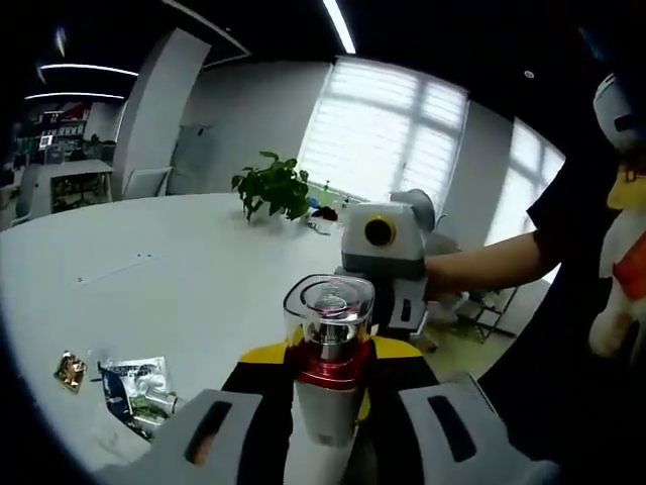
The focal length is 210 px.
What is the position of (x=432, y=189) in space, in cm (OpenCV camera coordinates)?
(118.6, -59.4, 216.3)

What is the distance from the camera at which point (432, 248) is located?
1.61 metres

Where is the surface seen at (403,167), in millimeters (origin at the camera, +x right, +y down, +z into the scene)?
(851, -842, 2203)

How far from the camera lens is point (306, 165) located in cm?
246.2

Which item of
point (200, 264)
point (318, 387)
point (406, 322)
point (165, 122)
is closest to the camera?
point (318, 387)

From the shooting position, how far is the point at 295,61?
2.16 metres

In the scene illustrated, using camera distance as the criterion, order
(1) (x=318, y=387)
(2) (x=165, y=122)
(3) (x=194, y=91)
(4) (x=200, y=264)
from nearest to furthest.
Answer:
(1) (x=318, y=387) → (4) (x=200, y=264) → (2) (x=165, y=122) → (3) (x=194, y=91)

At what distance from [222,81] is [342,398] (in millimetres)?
3945

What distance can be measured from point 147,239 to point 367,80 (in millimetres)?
2752

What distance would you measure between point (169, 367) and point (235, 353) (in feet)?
0.40

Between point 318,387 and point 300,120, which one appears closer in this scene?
point 318,387

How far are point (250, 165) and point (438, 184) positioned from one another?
2351 mm

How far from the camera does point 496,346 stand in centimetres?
174.3

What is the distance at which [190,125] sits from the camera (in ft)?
8.67

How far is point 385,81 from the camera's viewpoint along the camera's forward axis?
6.592 ft

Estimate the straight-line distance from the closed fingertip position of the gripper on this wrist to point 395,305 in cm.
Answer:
6.5

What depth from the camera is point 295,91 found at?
7.430 feet

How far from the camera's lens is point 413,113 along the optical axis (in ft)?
6.66

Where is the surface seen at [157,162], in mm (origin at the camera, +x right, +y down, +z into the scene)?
(-2283, -1069, 2035)

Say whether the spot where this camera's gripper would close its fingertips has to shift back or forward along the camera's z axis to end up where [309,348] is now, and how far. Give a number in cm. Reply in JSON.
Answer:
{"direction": "back", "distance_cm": 3.8}

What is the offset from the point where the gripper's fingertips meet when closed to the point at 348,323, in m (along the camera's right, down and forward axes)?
(0.011, -0.017, -0.041)

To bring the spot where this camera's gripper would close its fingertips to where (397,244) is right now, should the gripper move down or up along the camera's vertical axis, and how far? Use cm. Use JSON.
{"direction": "up", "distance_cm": 4.9}

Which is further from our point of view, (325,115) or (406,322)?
(325,115)

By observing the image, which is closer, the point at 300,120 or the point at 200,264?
the point at 200,264

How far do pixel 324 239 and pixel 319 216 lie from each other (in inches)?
19.55

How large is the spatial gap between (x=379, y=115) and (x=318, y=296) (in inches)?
102.64

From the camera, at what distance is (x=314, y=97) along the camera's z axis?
223.6cm
